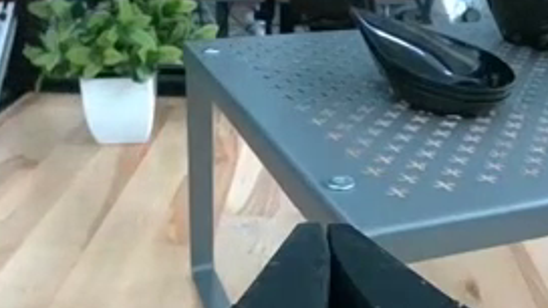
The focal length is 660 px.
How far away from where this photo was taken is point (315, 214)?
196mm

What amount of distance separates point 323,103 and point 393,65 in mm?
33

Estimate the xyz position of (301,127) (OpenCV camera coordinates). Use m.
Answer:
(0.010, -0.010, 0.243)

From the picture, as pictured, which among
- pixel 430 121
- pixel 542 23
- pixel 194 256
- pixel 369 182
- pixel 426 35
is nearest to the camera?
pixel 369 182

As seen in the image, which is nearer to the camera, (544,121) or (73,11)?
(544,121)

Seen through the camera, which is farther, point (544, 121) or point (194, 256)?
point (194, 256)

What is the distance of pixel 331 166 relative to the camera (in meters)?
0.212

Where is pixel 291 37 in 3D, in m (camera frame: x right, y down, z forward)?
(0.010, -0.067, 0.375)

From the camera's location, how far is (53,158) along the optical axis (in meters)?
0.596

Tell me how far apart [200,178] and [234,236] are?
0.090 metres

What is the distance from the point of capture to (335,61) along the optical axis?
32.8 centimetres

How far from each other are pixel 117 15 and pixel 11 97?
0.279 metres

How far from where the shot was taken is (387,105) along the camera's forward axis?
0.269 m

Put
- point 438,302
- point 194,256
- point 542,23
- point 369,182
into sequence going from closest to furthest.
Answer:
point 438,302 → point 369,182 → point 542,23 → point 194,256

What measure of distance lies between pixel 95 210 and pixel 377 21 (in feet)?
1.002

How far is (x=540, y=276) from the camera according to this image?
0.432 metres

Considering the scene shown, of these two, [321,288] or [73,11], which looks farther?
[73,11]

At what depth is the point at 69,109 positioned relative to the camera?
715 millimetres

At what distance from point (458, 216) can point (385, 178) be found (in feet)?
0.095

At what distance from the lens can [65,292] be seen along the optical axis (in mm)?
406

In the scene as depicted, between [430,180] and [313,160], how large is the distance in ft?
0.125

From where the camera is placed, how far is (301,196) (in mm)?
205

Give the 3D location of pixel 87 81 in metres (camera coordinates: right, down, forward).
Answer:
(-0.158, -0.061, 0.555)
